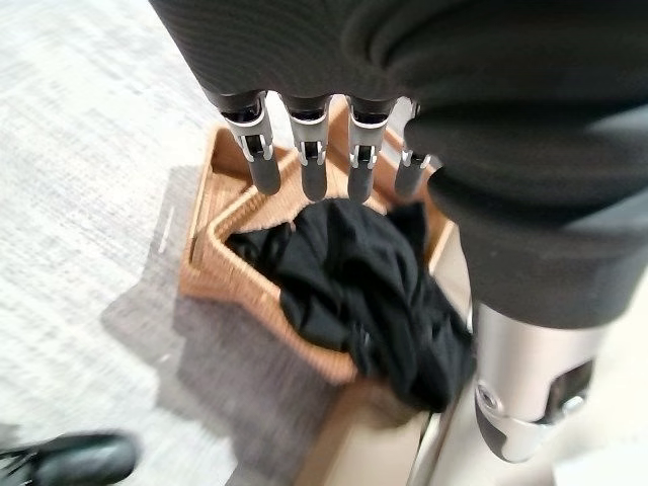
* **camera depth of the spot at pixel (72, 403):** 418 mm
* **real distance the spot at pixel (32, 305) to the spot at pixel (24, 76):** 392 mm
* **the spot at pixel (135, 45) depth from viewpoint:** 633 mm
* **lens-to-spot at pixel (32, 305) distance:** 432 mm
